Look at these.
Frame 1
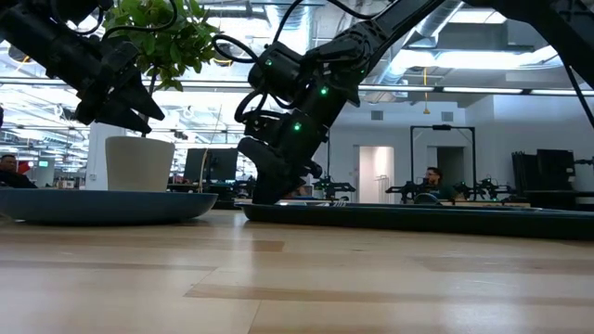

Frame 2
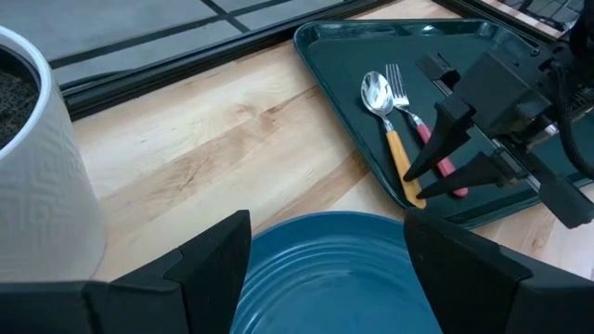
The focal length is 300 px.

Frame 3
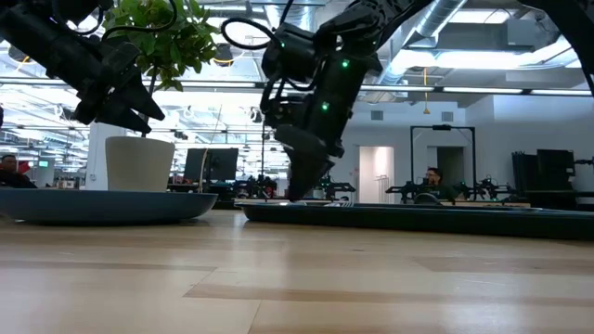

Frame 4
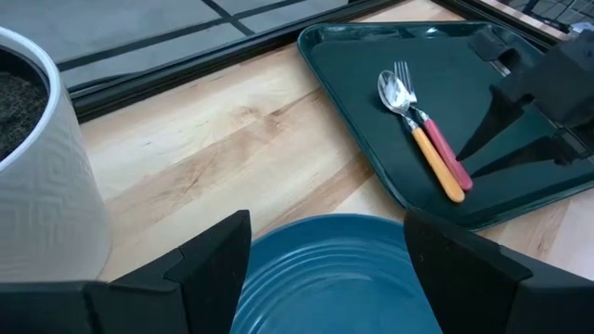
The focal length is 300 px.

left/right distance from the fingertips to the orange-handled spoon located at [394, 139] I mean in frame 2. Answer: right: 9.9 cm
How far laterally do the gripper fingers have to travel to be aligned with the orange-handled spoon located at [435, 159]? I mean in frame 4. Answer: right: 14.2 cm
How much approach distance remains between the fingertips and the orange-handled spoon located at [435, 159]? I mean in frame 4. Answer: about 22.7 cm
